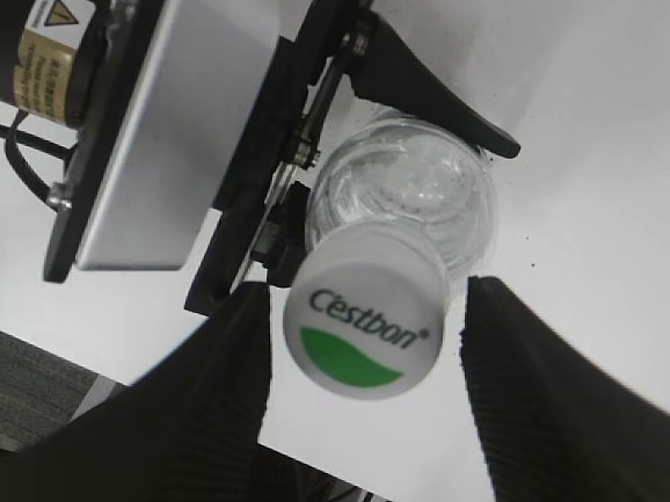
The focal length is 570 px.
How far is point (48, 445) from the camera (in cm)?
6.7
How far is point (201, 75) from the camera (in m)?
0.115
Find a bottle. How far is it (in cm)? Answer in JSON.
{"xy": [374, 346], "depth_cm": 11.0}
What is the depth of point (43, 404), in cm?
123.9
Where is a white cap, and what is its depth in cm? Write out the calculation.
Location: (366, 304)
Endpoints: (353, 397), (378, 219)
Span in the image = √((378 − 353)² + (397 − 219)²) = 180 px
Actual span ≈ 3.7 cm
Depth = focal length × actual span ÷ span in the image = 570 × 3.7 ÷ 180 = 11.7 cm
